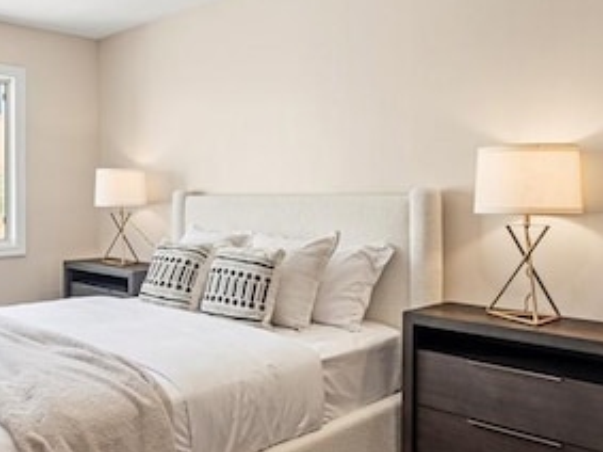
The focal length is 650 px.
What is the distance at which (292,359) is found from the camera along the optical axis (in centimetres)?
250

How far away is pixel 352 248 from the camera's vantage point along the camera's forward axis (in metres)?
3.30

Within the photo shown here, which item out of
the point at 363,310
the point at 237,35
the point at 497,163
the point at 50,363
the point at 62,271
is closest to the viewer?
the point at 50,363

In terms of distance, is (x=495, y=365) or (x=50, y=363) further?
(x=495, y=365)

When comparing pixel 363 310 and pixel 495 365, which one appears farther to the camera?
pixel 363 310

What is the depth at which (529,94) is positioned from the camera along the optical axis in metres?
2.94

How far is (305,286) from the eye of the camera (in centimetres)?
307

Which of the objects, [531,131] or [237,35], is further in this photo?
[237,35]

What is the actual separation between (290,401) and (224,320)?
646mm

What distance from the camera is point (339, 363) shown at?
2.72 meters

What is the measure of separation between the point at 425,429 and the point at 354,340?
0.43 m

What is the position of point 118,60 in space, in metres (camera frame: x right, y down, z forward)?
(-1.39, -1.26, 4.71)

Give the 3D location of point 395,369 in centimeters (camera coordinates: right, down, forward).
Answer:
(38, 63, 304)

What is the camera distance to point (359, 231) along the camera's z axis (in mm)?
3346

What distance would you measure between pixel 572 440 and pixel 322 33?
2.20 meters

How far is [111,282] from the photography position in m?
4.22

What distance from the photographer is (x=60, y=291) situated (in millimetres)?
4689

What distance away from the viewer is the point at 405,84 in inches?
129

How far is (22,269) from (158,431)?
3015mm

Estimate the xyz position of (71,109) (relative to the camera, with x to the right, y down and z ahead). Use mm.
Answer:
(-1759, -889, 4698)

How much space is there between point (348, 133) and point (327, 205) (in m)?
0.40

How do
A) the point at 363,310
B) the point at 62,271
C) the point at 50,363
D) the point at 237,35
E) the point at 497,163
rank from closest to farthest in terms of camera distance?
the point at 50,363 < the point at 497,163 < the point at 363,310 < the point at 237,35 < the point at 62,271

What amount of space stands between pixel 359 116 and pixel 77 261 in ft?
7.90
